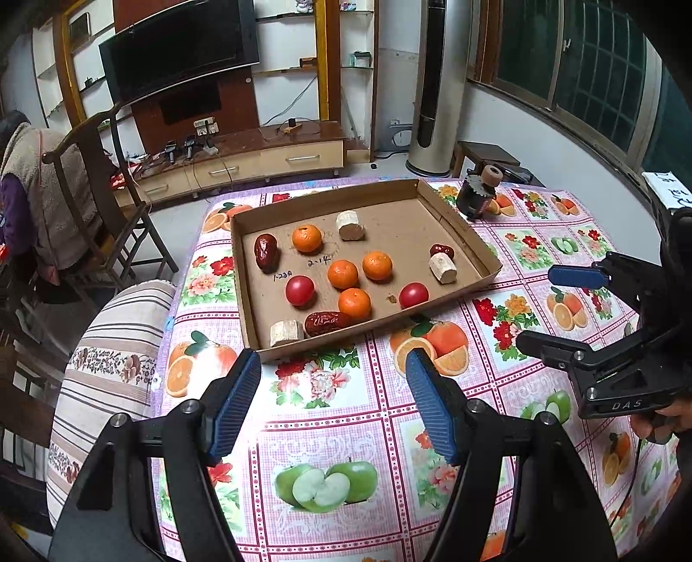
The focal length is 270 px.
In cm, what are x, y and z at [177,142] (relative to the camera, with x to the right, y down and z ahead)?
(-130.4, -118.6, 174.1)

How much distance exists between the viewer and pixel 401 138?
2090mm

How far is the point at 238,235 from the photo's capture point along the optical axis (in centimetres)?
34.5

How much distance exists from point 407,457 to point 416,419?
3.7 centimetres

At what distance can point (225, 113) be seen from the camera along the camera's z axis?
5.580ft

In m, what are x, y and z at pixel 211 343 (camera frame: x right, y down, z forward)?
(-0.128, 0.064, 0.258)

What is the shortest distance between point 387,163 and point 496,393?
220.9cm

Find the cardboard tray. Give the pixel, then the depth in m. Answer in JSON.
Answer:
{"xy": [453, 215], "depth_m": 0.343}

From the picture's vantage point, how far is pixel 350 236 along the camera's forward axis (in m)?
0.342

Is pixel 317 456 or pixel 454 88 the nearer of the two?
pixel 317 456

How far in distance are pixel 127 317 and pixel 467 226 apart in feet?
2.364

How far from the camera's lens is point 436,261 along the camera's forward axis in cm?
30.2

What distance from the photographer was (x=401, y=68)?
155.0cm

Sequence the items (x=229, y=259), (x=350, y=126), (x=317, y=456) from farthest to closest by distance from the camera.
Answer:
(x=350, y=126) → (x=229, y=259) → (x=317, y=456)

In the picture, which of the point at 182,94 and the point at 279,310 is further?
the point at 182,94

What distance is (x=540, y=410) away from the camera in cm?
19.9

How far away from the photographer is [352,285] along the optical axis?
0.295m

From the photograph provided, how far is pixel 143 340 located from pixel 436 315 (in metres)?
0.568
